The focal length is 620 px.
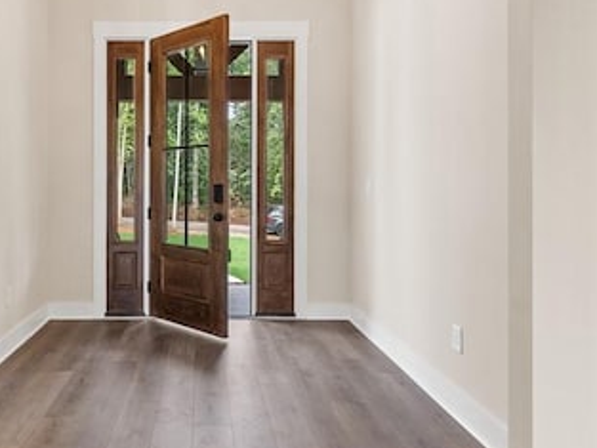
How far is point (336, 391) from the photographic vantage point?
3.47 metres

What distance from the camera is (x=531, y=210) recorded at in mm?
1980

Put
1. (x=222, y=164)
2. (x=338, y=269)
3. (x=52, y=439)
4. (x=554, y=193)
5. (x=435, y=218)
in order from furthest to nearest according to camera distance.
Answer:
(x=338, y=269) > (x=222, y=164) > (x=435, y=218) > (x=52, y=439) > (x=554, y=193)

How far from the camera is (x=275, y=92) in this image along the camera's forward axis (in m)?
5.15

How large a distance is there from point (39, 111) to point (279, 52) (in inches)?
79.3

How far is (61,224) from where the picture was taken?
484 cm

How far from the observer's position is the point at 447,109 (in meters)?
3.24

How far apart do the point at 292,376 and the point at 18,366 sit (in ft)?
5.38

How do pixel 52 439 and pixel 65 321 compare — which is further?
pixel 65 321

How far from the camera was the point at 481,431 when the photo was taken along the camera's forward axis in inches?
115

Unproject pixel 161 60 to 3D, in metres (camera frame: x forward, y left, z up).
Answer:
(4.76, 1.10, 1.31)

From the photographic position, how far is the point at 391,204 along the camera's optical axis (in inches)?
164

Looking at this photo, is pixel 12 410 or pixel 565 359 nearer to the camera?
pixel 565 359

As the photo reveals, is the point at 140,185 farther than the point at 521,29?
Yes

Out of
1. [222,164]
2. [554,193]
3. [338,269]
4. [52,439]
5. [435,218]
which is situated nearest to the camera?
[554,193]

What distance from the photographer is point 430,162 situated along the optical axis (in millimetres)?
3494

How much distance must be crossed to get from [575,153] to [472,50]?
1133 mm

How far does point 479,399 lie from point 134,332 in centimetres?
255

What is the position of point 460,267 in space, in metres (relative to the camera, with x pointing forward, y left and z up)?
(3.15, -0.75, -0.20)

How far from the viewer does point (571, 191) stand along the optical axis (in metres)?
1.99

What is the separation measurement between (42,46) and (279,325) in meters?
2.88

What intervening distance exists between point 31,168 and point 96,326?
131 cm

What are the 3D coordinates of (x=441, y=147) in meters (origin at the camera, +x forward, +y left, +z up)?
(3.33, -0.71, 0.40)
